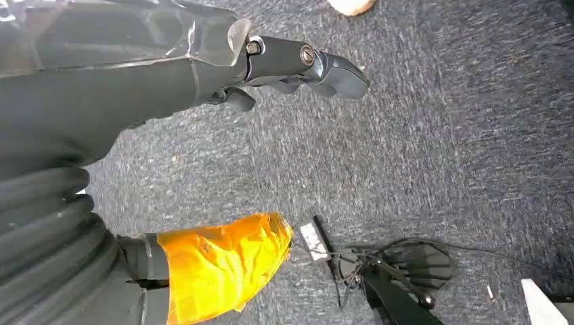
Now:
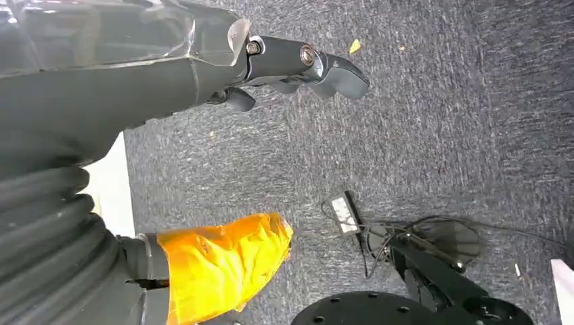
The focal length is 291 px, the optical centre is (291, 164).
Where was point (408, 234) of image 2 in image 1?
[379, 261]
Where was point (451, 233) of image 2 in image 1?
[422, 256]
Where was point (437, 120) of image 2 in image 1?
[401, 139]
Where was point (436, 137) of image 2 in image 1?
[401, 157]
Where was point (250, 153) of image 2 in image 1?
[214, 178]
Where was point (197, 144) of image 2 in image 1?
[159, 170]
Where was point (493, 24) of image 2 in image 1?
[449, 43]
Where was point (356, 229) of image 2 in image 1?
[326, 256]
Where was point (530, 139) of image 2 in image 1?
[492, 157]
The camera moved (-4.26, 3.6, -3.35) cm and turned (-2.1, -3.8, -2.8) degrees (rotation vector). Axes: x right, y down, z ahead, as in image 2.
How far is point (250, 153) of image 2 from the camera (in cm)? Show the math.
In image 1: (214, 178)
Lens distortion: small
Corrected for the turn = (214, 178) rotated by (2.1, 3.8, 2.8) degrees = (234, 164)
Shift in x = 234 - 250 = -16 px
Pixels from centre = 234 - 291 = -57 px
Depth = (focal length × move right - pixels from centre × move ahead) / shift = (291 × (-4.26) - (-57) × (-3.35)) / (-16) = (-1239.66 - 190.95) / (-16) = -1430.61 / (-16) = 89.4 cm
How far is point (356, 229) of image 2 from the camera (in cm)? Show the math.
In image 1: (326, 256)
Lens distortion: small
Corrected for the turn = (326, 256) rotated by (2.1, 3.8, 2.8) degrees = (341, 247)
Shift in y = 247 - 229 = 18 px
Pixels from centre = 247 - 164 = 83 px
Depth = (focal length × move down - pixels from centre × move ahead) / shift = (291 × 3.6 - 83 × (-3.35)) / 18 = (1047.6 - (-278.05)) / 18 = 1325.65 / 18 = 73.6 cm
